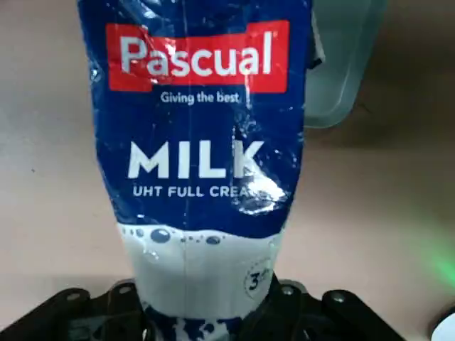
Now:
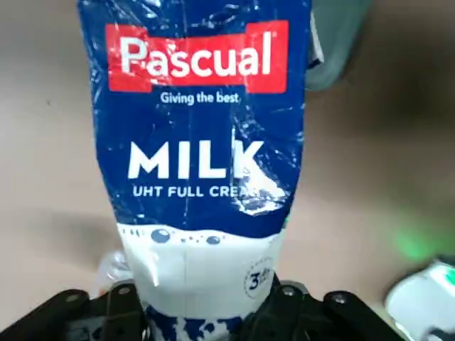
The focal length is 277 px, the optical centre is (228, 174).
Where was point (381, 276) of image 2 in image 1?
[423, 310]
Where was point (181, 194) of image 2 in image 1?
moved
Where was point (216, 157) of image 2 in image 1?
moved
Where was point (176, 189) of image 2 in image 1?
moved
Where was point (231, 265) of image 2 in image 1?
moved
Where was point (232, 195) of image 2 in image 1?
moved
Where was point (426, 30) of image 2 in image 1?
out of view
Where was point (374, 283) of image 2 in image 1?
[415, 317]
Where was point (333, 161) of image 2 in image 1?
[355, 197]
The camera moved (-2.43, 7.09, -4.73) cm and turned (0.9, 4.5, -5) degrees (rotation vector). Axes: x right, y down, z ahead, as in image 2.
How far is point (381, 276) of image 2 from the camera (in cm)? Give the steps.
Same point in image 1: (423, 310)
Lens distortion: small
Without the rotation = (423, 310) rotated by (-0.9, -4.5, 5) degrees = (382, 324)
Parallax in y = 324 − 276 = 48 px
Pixels from centre = 324 − 174 = 150 px
Depth = (focal length × move down − pixels from centre × move ahead) ÷ parallax = (277 × 7.09 − 150 × (-4.73)) ÷ 48 = (1963.93 − (-709.5)) ÷ 48 = 2673.43 ÷ 48 = 55.7 cm
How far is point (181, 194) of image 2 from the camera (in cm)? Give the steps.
Same point in image 1: it moved, so can't triangulate
Depth ≈ 7.6 cm
